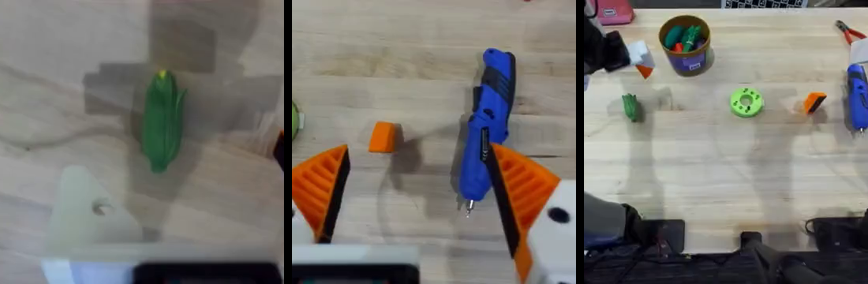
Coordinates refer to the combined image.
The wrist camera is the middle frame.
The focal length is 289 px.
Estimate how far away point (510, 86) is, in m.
0.383
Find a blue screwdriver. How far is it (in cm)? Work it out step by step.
Pixel: (485, 118)
Edge pixels: (467, 128), (507, 135)
Size in the image = √((507 - 467)² + (135 - 128)²) = 41 px
Physical size ≈ 5.4 cm
Distance from the camera = focal length · physical size / size in the image = 289 · 5.4 / 41 = 38.1 cm
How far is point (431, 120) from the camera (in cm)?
41.7
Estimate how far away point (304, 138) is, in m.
0.422
